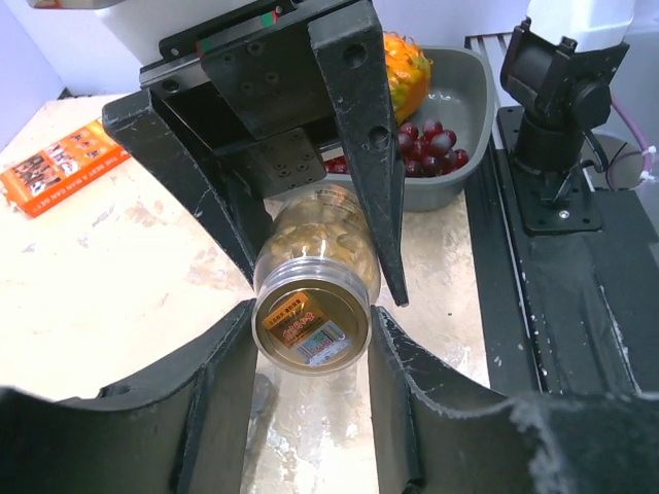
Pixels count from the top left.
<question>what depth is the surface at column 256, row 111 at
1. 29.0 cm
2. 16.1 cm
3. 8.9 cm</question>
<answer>2</answer>
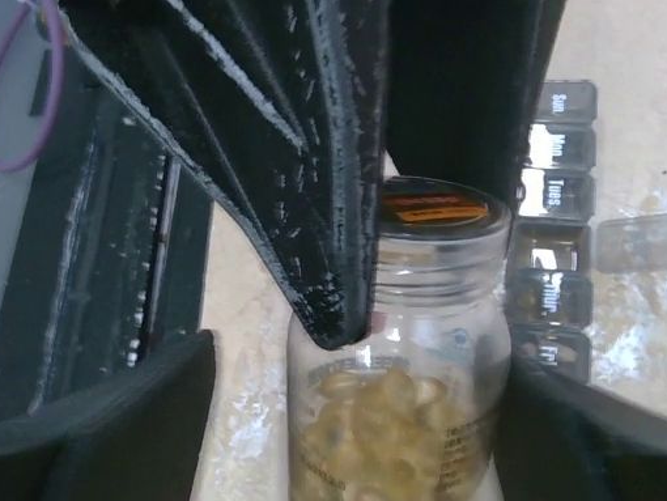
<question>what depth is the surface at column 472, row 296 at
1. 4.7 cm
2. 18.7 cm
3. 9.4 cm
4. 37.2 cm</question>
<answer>3</answer>
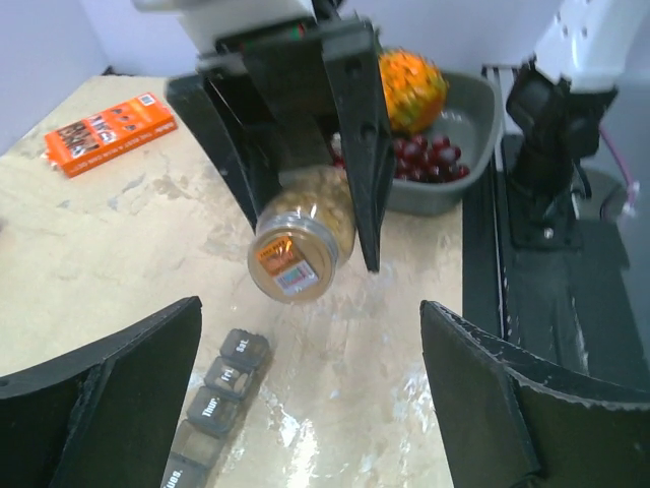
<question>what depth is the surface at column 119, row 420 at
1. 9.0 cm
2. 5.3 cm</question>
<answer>1</answer>
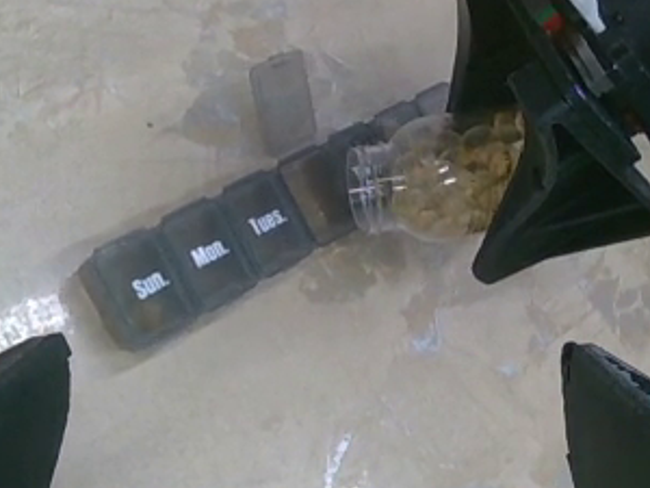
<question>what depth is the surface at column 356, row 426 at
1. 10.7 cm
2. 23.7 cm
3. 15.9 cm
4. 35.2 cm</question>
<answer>4</answer>
